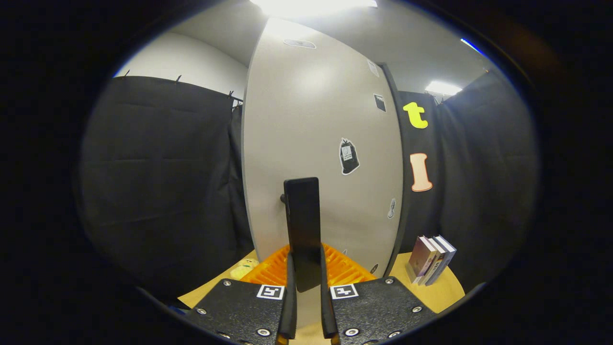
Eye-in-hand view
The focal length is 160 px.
**Question:** Which one's further back, the spot at pixel (x=220, y=194) or the spot at pixel (x=195, y=155)? Answer in a sentence.
**Answer:** The spot at pixel (x=220, y=194) is more distant.

**Question:** depth of the spot at pixel (x=209, y=260)
Tell me briefly.
**Answer:** 80 cm from the camera.

**Question:** Is the gap between the camera and the spot at pixel (x=223, y=206) smaller than 150 cm? True or false?
**Answer:** True

